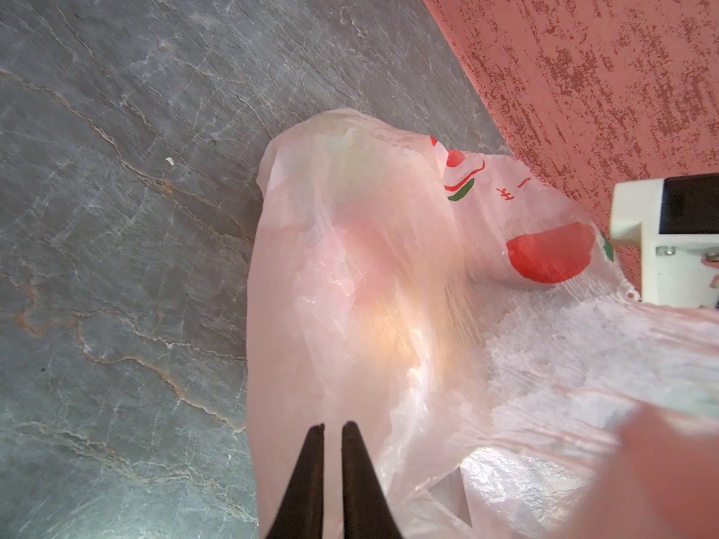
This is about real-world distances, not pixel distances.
Between the spot at (167, 473) and the spot at (626, 223), the distance is 29.1 centimeters.
The z-distance from the camera to the spot at (409, 114) is 39.5 centimeters.
Out of the spot at (205, 50) and the spot at (167, 473), closest to the camera is the spot at (167, 473).
From the viewpoint of this photo, the spot at (626, 223) is 18.2 centimeters away.
From the lens, the spot at (641, 184) is about 18.1 centimeters away.
